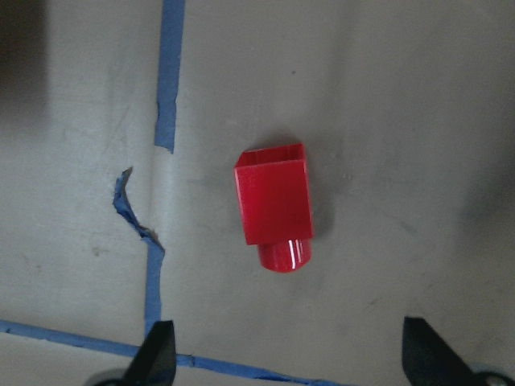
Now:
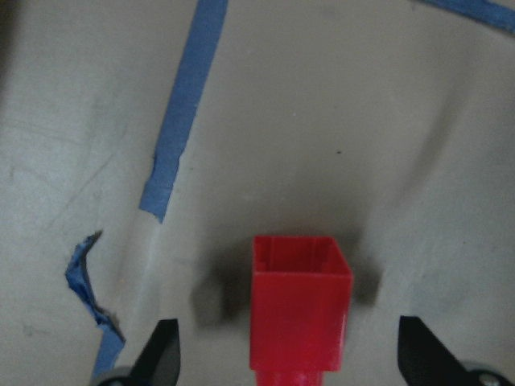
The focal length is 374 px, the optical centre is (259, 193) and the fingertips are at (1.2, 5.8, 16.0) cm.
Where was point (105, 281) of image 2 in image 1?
[142, 205]
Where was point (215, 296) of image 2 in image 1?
[223, 205]
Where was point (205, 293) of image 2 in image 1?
[215, 203]
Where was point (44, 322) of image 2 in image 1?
[105, 243]
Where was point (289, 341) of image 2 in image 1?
[271, 217]
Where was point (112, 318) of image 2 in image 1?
[152, 234]
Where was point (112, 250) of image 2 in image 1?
[142, 180]
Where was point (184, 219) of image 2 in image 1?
[188, 148]
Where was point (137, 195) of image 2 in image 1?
[151, 135]
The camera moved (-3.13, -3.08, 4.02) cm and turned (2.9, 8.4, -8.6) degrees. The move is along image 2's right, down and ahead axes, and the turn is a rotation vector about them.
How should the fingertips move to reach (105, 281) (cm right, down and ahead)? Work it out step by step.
In image 1: (142, 205)
Lens distortion: small
Corrected for the turn = (142, 205) rotated by (-2.9, -8.4, 8.6) degrees = (76, 202)
Parallax in y = 202 - 281 = -79 px
Pixels from centre = 202 - 193 = 9 px
Depth = (focal length * move down - pixels from centre * move ahead) / parallax = (374 * (-3.08) - 9 * 4.02) / (-79) = (-1151.92 - 36.18) / (-79) = -1188.1 / (-79) = 15.0 cm
Right of the camera = (x - centre x) * depth / focal length = (105 - 259) * 15.0 / 374 = -6.2 cm
Down from the camera = (y - centre y) * depth / focal length = (281 - 193) * 15.0 / 374 = 3.5 cm
Offset = (right, down, depth) - fingertips = (-6.2, 3.5, 15.0) - (1.2, 5.8, 16.0) = (-7.4, -2.3, -1.0) cm
Between the fingers? no
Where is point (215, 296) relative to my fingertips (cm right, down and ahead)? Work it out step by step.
In image 1: (223, 205)
Lens distortion: small
Corrected for the turn = (223, 205) rotated by (-2.9, -8.4, 8.6) degrees = (164, 215)
Parallax in y = 215 - 296 = -81 px
Pixels from centre = 215 - 193 = 22 px
Depth = (focal length * move down - pixels from centre * move ahead) / parallax = (374 * (-3.08) - 22 * 4.02) / (-81) = (-1151.92 - 88.44) / (-81) = -1240.36 / (-81) = 15.3 cm
Right of the camera = (x - centre x) * depth / focal length = (215 - 259) * 15.3 / 374 = -1.8 cm
Down from the camera = (y - centre y) * depth / focal length = (296 - 193) * 15.3 / 374 = 4.2 cm
Offset = (right, down, depth) - fingertips = (-1.8, 4.2, 15.3) - (1.2, 5.8, 16.0) = (-3.0, -1.6, -0.7) cm
Between the fingers? maybe
